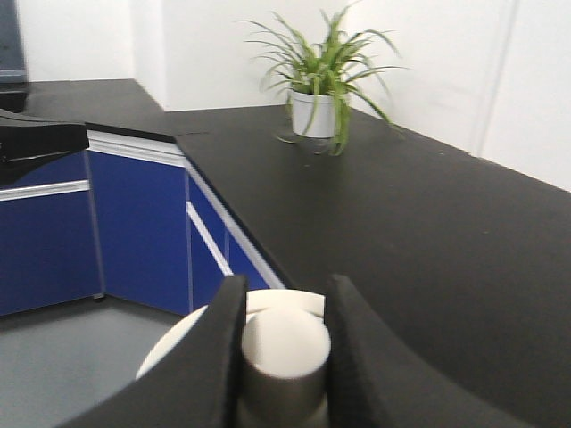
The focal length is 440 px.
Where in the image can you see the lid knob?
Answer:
(283, 344)
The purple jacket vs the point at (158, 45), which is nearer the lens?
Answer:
I don't see any purple jacket in this image.
